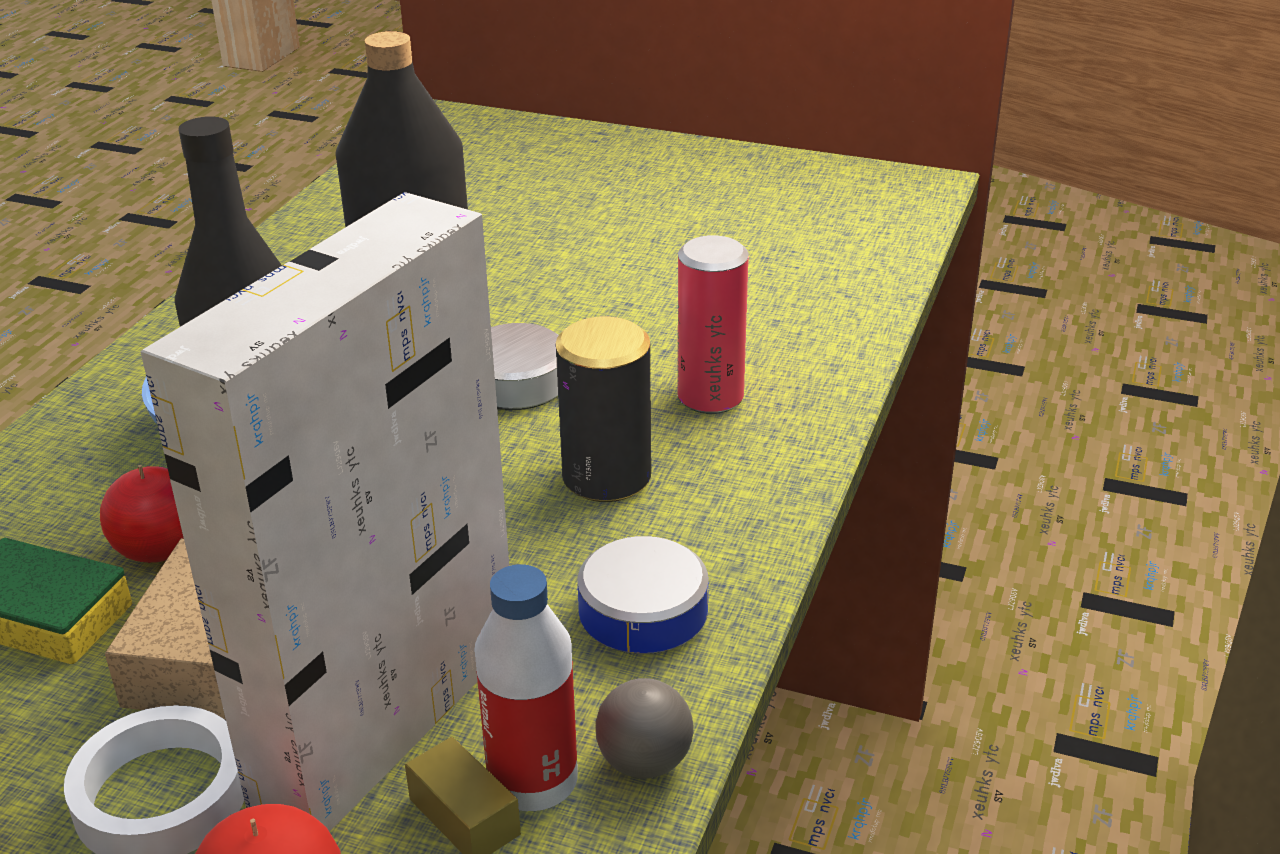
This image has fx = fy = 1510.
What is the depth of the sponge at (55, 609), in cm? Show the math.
Real size ≈ 7.2 cm
Edge pixels: (44, 656), (70, 554)
Size in the image = √((70 - 44)² + (656 - 554)²) = 105 px
Depth = focal length × real size / size in the image = 1510 × 7.2 / 105 = 103.5 cm
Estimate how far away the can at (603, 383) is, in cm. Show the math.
Real size ≈ 13.3 cm
Edge pixels: (602, 317), (607, 501)
Size in the image = √((607 - 602)² + (501 - 317)²) = 184 px
Depth = focal length × real size / size in the image = 1510 × 13.3 / 184 = 109.1 cm
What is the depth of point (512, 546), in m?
1.059
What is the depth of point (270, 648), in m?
0.761
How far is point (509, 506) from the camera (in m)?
1.097
